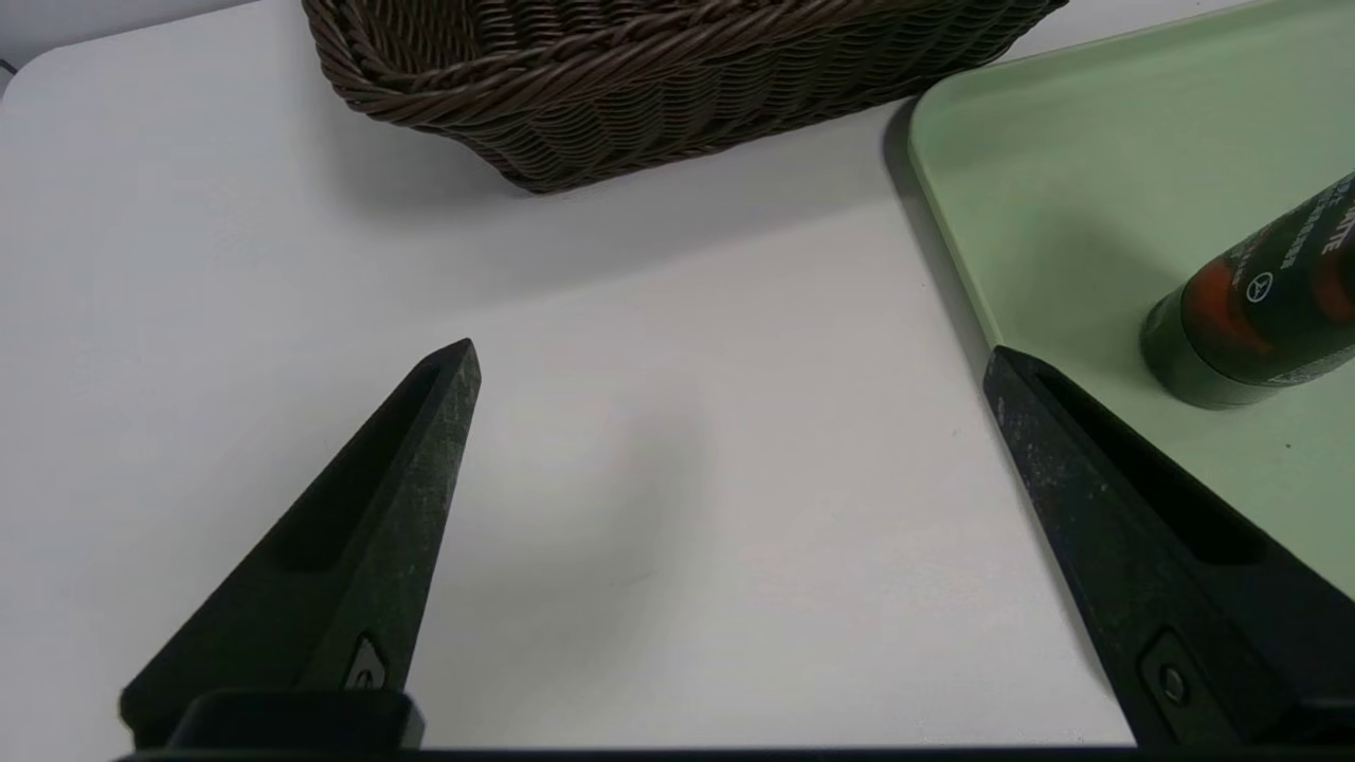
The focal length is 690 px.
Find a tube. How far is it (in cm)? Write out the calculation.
Pixel: (1260, 306)
Endpoints: (1235, 244), (1319, 376)
Span in pixels = sqrt((1319 - 1235)^2 + (376 - 244)^2) = 156 px
Actual span: about 4.6 cm
Distance from the camera = focal length * actual span / span in pixels = 690 * 4.6 / 156 = 20.3 cm
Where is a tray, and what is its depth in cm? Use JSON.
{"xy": [1058, 160], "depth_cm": 28.7}
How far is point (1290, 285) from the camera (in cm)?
18.6
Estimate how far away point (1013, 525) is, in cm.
23.9
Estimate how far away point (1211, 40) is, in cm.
30.0
